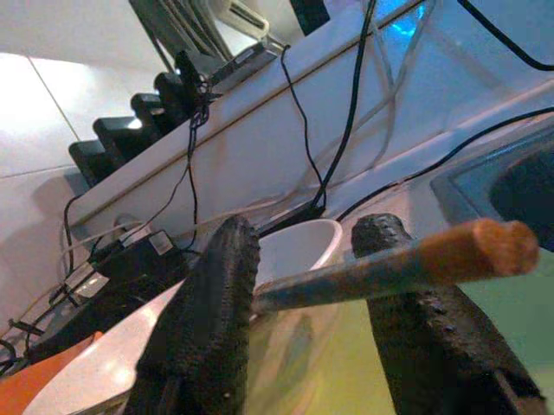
Prompt: Pick the nearer of the thin stick at 381,265 and the spot at 232,240.
Response: the thin stick at 381,265

Prompt: Pick the nearer of the spot at 244,341 and the spot at 77,121.
Response: the spot at 244,341

Prompt: Pick the nearer of the spot at 65,295 and the spot at 465,40.
Response: the spot at 465,40

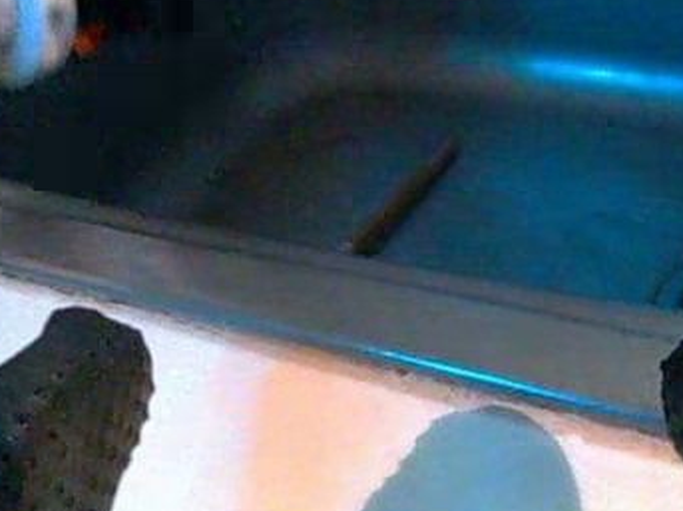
Prompt: Pick the nearer of the spot at 371,205 and the spot at 349,418.
Response: the spot at 349,418

Prompt: Pick the nearer of the spot at 556,386 and the thin dark stick-like utensil at 403,193.
Response: the spot at 556,386

Prompt: Pick the nearer of the spot at 393,158 and the spot at 478,285.
Response: the spot at 478,285

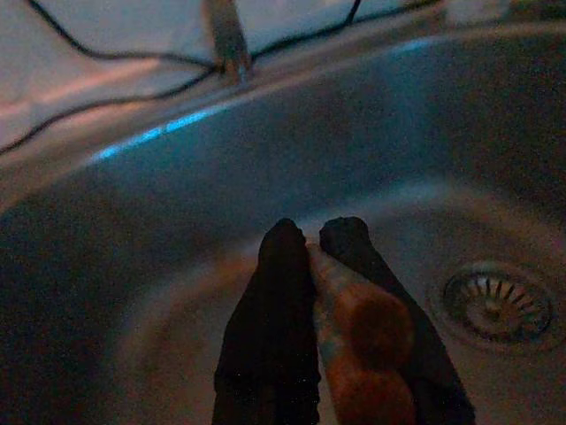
Prompt: Pick the nearer of the spot at 400,193 and the brown wooden stick-like utensil at 354,328.
Response: the brown wooden stick-like utensil at 354,328

Prompt: Pick the nearer of the spot at 11,229 and the spot at 247,109.
Response: the spot at 11,229

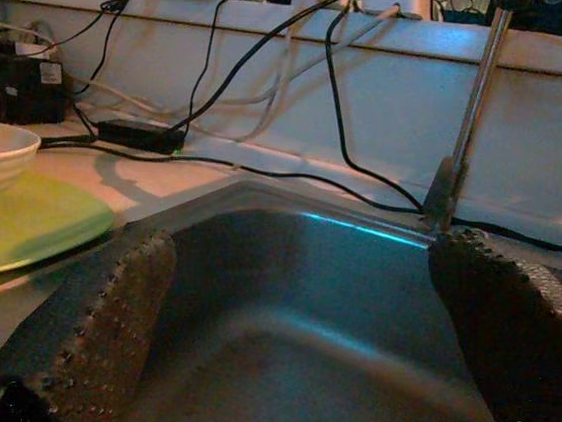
Prompt: Pick the nearer of the spot at 352,390 and the spot at 141,341.
Response: the spot at 141,341

Prompt: Pick the nearer of the spot at 280,17 and the spot at 553,332.
Response: the spot at 553,332

